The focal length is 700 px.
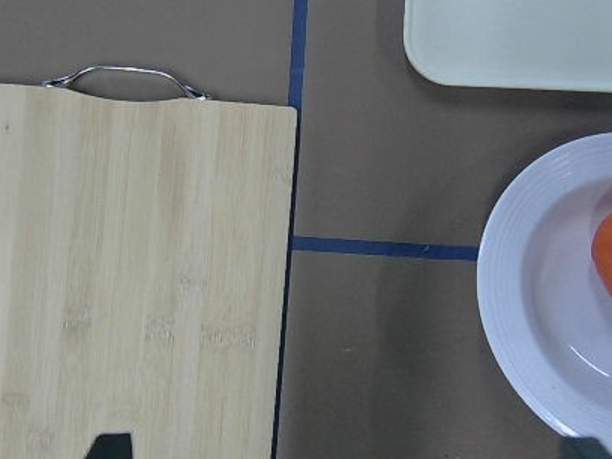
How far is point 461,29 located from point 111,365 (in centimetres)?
34.0

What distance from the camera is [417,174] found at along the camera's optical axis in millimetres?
498

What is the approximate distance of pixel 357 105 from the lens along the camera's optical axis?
49.3 cm

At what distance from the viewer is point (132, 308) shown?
1.575 feet

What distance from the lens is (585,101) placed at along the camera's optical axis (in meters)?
0.504

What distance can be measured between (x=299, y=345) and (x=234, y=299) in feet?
0.191

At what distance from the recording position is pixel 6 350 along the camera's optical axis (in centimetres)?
47.6

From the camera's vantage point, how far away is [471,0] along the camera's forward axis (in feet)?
1.616

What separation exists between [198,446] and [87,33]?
0.982 ft

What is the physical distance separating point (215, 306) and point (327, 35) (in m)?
0.207

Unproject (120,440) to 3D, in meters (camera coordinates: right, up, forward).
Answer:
(-0.038, -0.043, 0.141)

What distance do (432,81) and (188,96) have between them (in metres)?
0.173

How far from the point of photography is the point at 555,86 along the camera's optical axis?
0.494 m

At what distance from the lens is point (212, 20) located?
48.5 centimetres

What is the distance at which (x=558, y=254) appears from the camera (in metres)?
0.492

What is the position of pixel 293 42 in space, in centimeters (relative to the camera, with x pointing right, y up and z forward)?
(-0.9, 13.2, 48.9)

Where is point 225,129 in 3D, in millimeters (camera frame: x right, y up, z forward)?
(-56, 69, 481)
